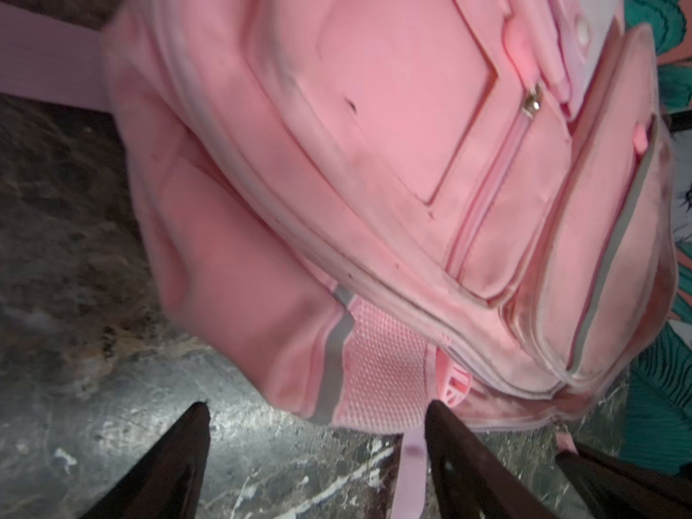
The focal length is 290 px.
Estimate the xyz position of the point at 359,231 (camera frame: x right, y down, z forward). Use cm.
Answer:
(0.4, -1.0, 10.4)

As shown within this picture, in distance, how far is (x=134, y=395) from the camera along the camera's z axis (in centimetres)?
11.2

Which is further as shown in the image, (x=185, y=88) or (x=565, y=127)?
(x=565, y=127)

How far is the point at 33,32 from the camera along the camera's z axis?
83mm

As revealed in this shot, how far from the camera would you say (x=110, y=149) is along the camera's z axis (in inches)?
3.87

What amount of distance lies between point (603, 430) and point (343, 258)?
25.45 inches

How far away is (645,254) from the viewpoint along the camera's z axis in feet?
0.845

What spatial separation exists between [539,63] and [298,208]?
155mm

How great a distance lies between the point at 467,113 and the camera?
13.6 centimetres

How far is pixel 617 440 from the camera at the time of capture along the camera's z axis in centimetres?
58.5

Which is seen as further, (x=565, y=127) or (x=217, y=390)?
(x=565, y=127)

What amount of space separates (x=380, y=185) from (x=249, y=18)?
0.199 ft

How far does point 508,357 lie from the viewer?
0.618 feet

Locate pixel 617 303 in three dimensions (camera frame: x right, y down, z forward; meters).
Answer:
(0.200, 0.030, 0.241)

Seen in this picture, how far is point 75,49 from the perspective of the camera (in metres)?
0.089

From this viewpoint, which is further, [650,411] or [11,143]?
[650,411]

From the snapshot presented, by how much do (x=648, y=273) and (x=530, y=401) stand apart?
0.142 meters
